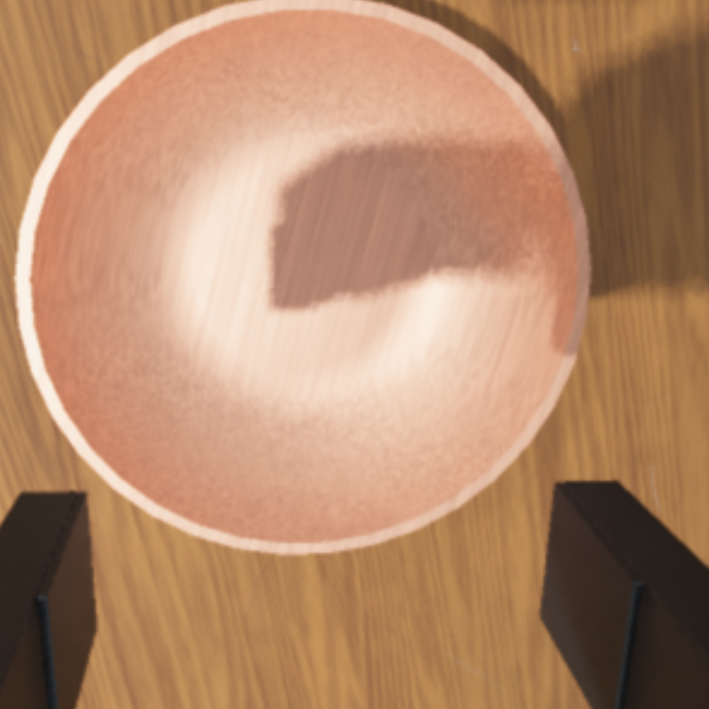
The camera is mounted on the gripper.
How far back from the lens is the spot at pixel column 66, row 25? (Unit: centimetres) 16.0cm
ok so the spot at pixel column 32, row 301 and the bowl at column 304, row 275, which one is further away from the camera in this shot The bowl at column 304, row 275
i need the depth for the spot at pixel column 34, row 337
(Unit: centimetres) 15.5cm
